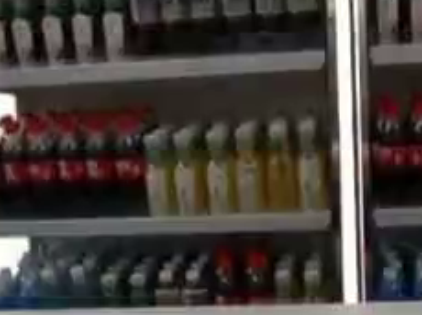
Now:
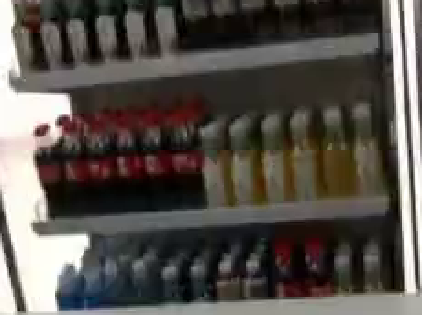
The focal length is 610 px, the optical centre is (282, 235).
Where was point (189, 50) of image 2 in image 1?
[136, 56]
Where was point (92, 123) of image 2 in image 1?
[35, 124]
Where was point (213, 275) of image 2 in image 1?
[153, 284]
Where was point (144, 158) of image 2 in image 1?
[86, 162]
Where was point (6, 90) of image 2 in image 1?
out of view
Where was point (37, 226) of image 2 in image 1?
out of view
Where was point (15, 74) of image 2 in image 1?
out of view
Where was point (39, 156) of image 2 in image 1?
out of view
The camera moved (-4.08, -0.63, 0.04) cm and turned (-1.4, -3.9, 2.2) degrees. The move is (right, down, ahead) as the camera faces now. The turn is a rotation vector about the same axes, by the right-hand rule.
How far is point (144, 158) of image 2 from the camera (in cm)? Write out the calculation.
Match in image 1: (86, 162)
Lens distortion: small
With the camera's turn undone = (86, 162) rotated by (1.4, 3.9, -2.2) degrees = (127, 155)
Disparity in x = 127 - 144 = -17 px
Pixels from centre = 127 - 282 = -155 px
Depth = (focal length · move right - pixels from centre · move ahead) / disparity = (610 · (-4.08) - (-155) · 0.04) / (-17) = (-2488.8 - (-6.2)) / (-17) = -2482.6 / (-17) = 146.0 cm
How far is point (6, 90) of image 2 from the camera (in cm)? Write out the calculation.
Match in image 1: out of view, so can't triangulate
Depth by eye ≈ 209.8 cm
